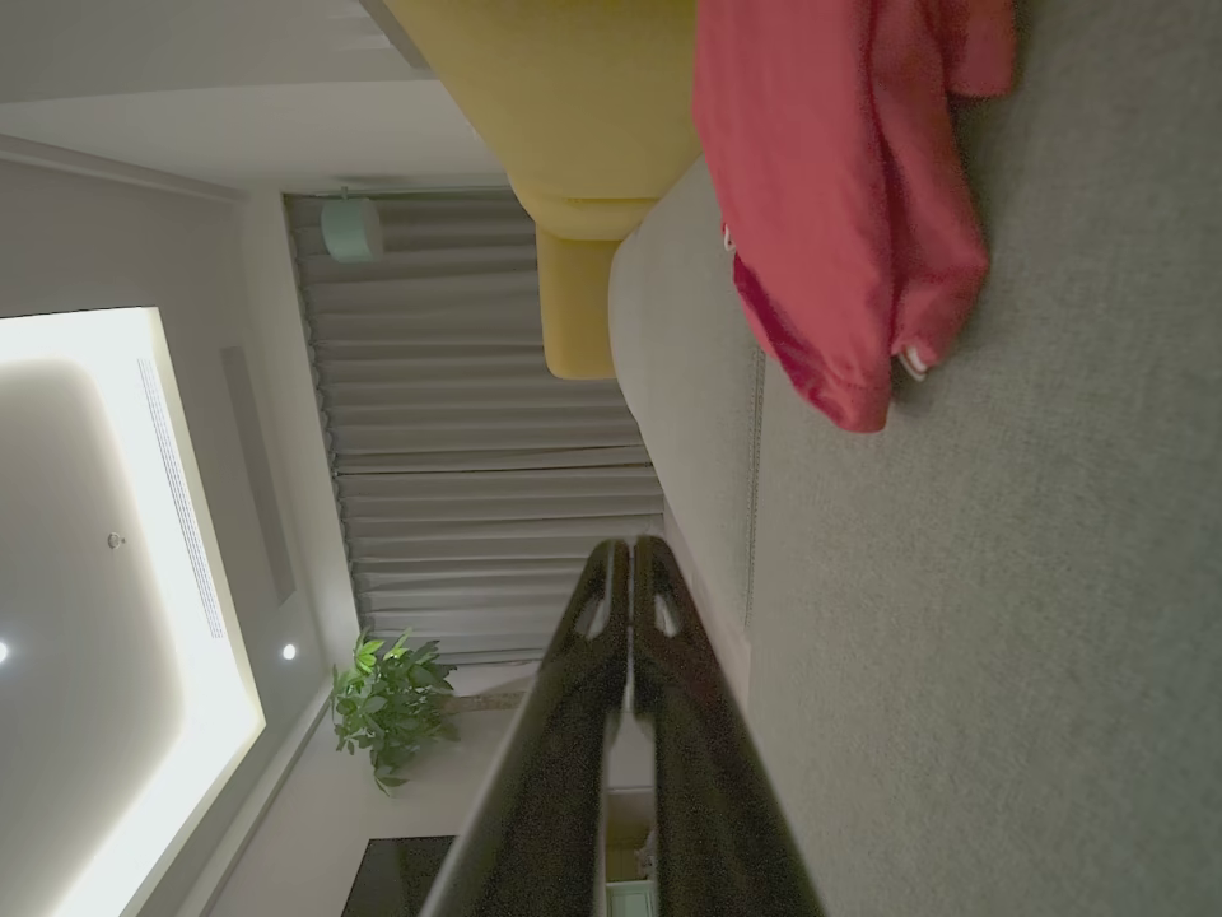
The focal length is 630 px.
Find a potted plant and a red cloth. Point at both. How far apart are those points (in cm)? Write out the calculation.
Potted plant: pixel (395, 689), depth ≈ 340.9 cm
Red cloth: pixel (830, 74), depth ≈ 16.3 cm
Difference in the image plane ≈ 170.6 cm
Depth difference = 340.9 - 16.3 = 324.6 cm
Straight-line distance = √(difference in the image plane² + depth difference²) = √(170.6² + 324.6²) = 366.7 cm
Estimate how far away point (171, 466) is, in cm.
288.0
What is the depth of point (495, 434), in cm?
380.5
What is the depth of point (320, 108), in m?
1.764
